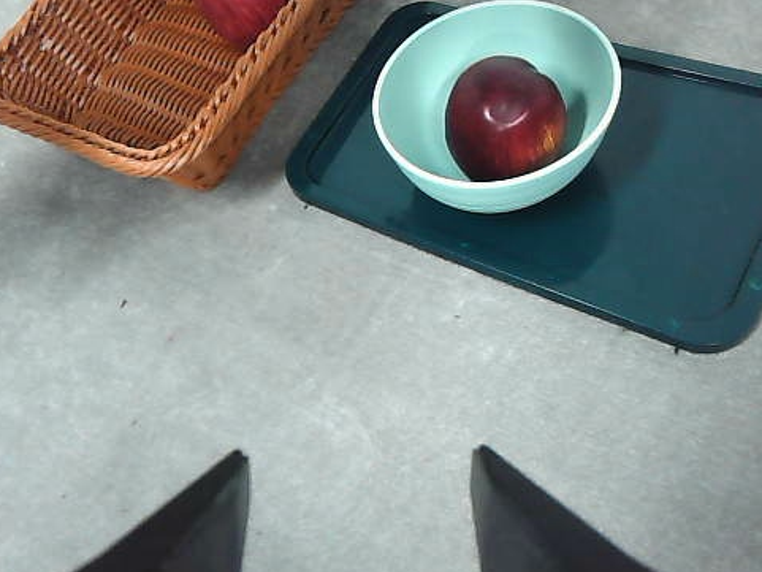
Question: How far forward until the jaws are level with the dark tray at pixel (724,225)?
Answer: 23.7 centimetres

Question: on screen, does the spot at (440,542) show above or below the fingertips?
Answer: Below

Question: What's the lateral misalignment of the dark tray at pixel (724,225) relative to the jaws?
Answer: Right 18.0 centimetres

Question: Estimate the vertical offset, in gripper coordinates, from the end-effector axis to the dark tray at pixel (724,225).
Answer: Down 2.1 centimetres

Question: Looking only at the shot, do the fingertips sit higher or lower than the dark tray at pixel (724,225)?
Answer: Lower

